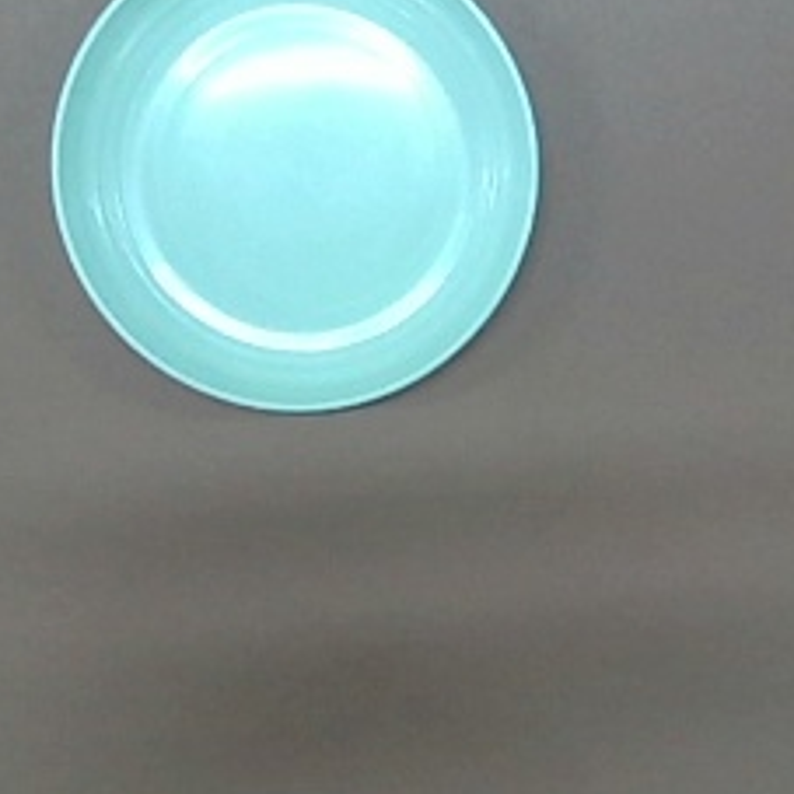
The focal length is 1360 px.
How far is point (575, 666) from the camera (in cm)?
60.5
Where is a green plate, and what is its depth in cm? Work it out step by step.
Pixel: (292, 120)
Edge pixels: (54, 167), (536, 167)
Apparent size = 536 - 54 = 482 px
Actual size ≈ 19.7 cm
Depth = focal length × actual size / apparent size = 1360 × 19.7 / 482 = 55.6 cm
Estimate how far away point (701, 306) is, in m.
0.584
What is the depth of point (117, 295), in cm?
56.5
